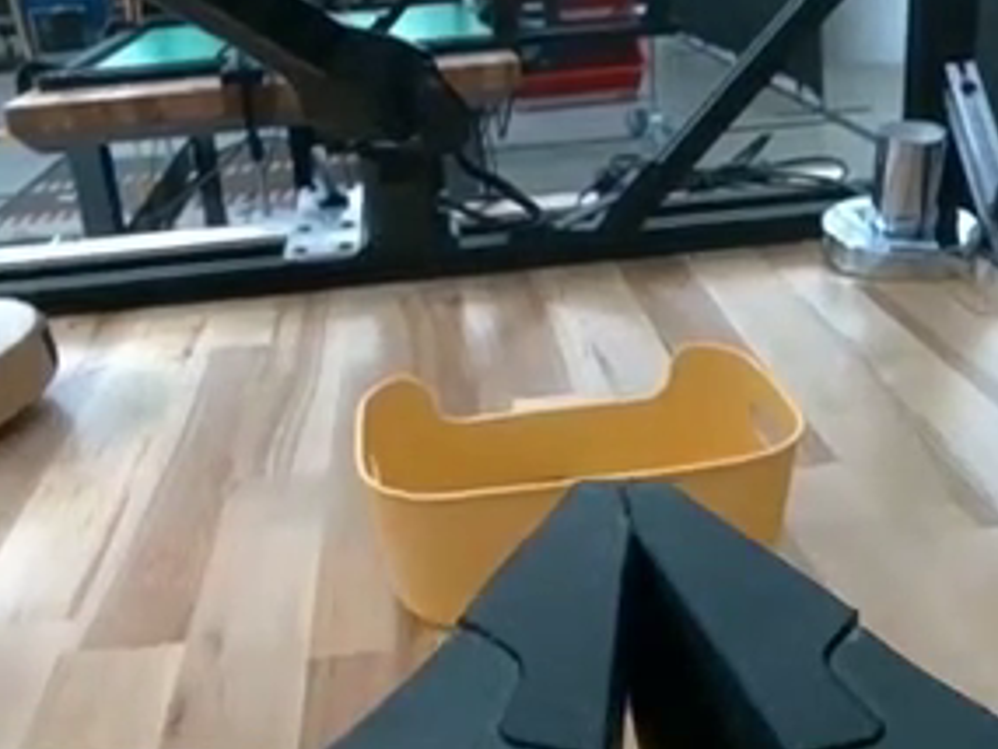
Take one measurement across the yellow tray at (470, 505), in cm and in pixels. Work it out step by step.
Actual span ≈ 15.5 cm
Edge pixels: (376, 513), (794, 407)
Apparent span = √((794 - 376)² + (513 - 407)²) = 431 px
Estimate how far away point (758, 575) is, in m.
0.083
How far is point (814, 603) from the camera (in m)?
0.078
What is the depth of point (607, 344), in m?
0.624
